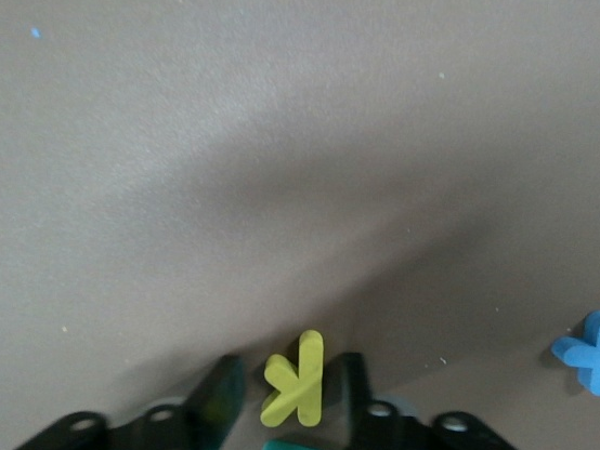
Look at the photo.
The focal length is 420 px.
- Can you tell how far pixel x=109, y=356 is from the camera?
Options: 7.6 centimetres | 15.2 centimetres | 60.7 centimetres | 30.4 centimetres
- 15.2 centimetres
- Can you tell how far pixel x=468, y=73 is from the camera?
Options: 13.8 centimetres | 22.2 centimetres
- 13.8 centimetres
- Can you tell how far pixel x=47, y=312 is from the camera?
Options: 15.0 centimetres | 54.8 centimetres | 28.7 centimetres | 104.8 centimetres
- 15.0 centimetres
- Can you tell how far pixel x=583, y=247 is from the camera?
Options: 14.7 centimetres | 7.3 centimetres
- 14.7 centimetres
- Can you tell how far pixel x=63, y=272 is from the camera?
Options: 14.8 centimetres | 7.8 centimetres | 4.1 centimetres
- 14.8 centimetres
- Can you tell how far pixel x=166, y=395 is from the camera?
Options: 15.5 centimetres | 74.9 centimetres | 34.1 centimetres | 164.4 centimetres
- 15.5 centimetres
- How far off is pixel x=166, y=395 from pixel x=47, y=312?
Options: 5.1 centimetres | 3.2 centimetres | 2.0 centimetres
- 5.1 centimetres
